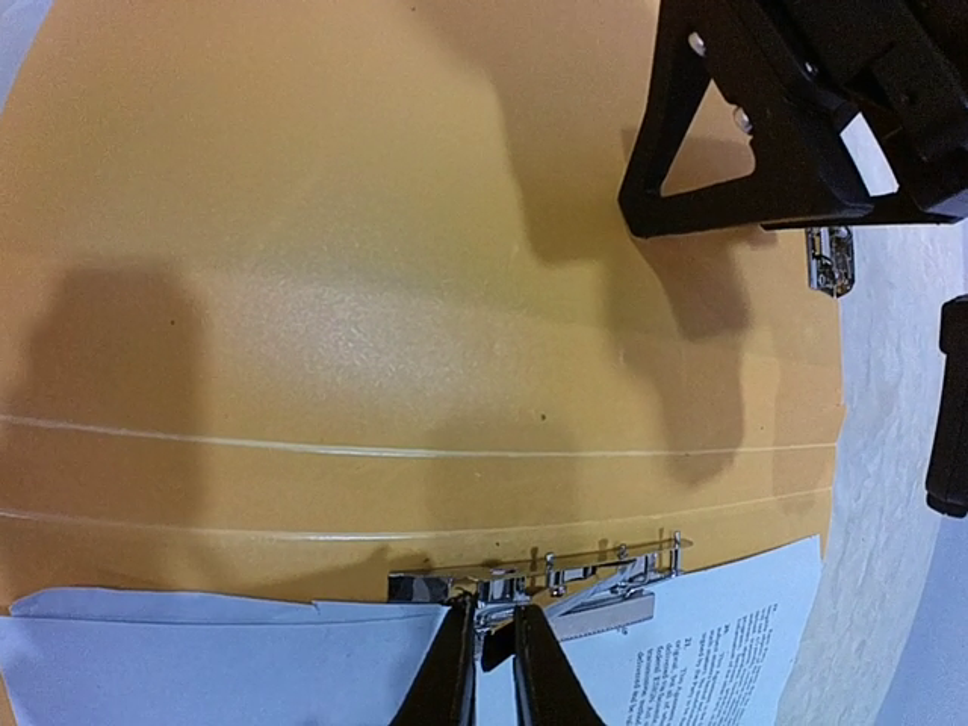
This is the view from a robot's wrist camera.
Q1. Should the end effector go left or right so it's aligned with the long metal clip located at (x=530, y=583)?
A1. Right, as far as I can tell.

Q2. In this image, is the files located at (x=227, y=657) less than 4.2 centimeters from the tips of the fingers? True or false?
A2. false

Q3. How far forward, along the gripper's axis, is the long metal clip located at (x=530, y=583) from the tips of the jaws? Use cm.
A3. About 2.7 centimeters along the axis.

